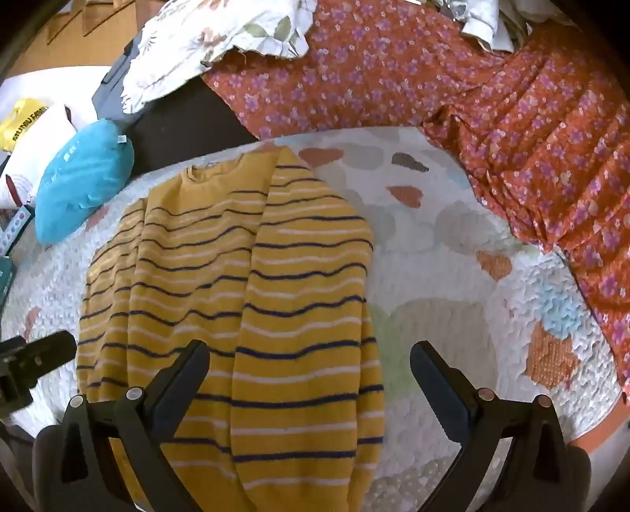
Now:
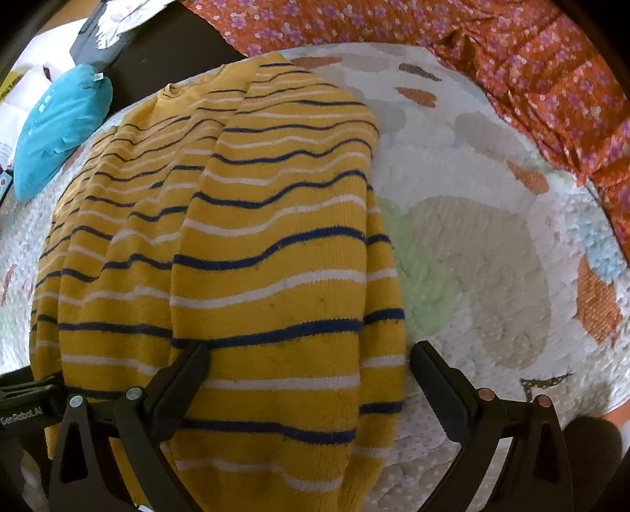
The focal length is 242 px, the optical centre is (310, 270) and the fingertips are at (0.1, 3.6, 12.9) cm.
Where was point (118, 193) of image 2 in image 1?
[166, 282]
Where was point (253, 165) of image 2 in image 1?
[282, 281]
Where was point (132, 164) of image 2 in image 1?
[172, 253]
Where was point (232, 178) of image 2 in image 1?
[269, 292]
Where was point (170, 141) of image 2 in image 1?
[205, 238]
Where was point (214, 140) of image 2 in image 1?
[248, 252]
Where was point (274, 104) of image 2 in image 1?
[292, 219]
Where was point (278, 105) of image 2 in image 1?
[296, 221]
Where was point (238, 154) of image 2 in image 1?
[270, 269]
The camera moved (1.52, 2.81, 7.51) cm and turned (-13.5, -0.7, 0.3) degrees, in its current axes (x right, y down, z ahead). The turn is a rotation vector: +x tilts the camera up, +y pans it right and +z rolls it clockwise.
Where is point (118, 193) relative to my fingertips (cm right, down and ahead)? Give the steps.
In image 1: (166, 282)
Lens distortion: too large to triangulate
Depth by eye ≈ 15.7 cm
Right of the camera ≈ -17.2 cm
Down from the camera ≈ -6.9 cm
From the fingertips = (right, down, depth) − fingertips = (-17.2, -6.9, 15.7) − (0.1, 3.6, 12.9) = (-17.3, -10.5, 2.8) cm
Would closing now pinch that exact spot? no
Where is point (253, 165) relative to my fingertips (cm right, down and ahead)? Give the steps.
In image 1: (282, 281)
Lens distortion: too large to triangulate
Depth by eye ≈ 14.9 cm
Right of the camera ≈ -3.9 cm
Down from the camera ≈ -7.1 cm
From the fingertips = (right, down, depth) − fingertips = (-3.9, -7.1, 14.9) − (0.1, 3.6, 12.9) = (-4.0, -10.7, 2.0) cm
Would closing now pinch that exact spot? no
